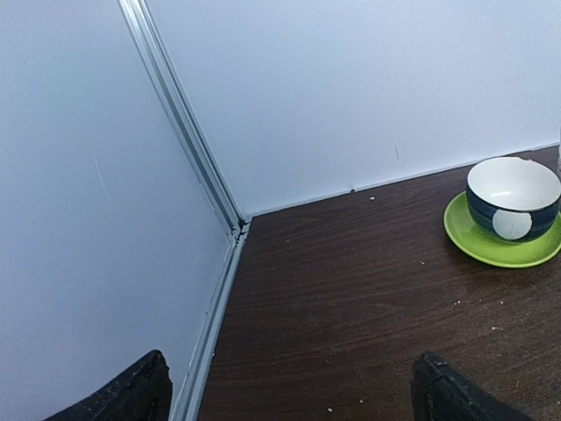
Q: Along the viewing direction, how far away is the point at <400, 267>, in cm?
A: Around 30.6 cm.
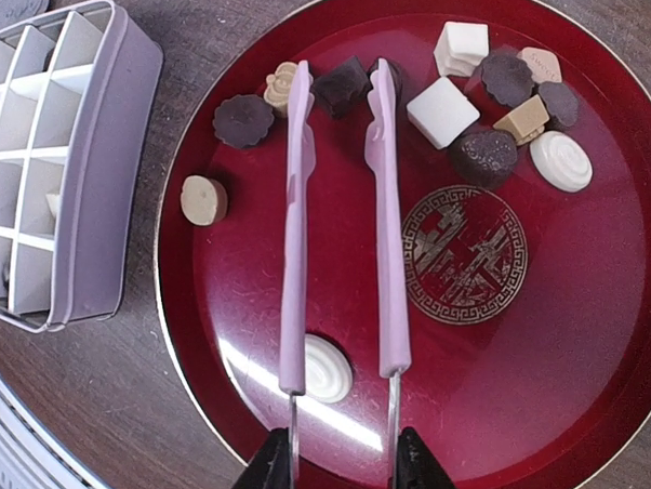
Q: Along the viewing direction, how far away is the point at <521, 128>, in cm?
A: Around 15.4 cm.
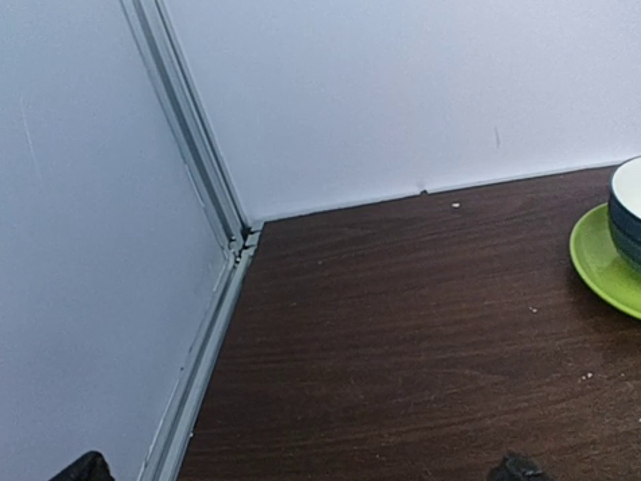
Q: Along the viewing direction, how far away is the point at <0, 287>, in cm?
A: Around 20.8 cm.
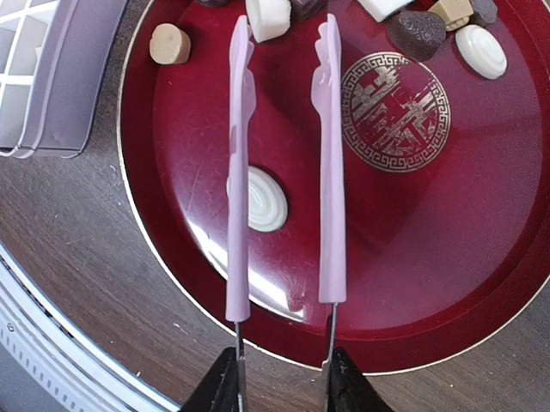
Q: Along the viewing direction, how far away is the point at <123, 87>, in cm?
A: Around 13.2 cm.
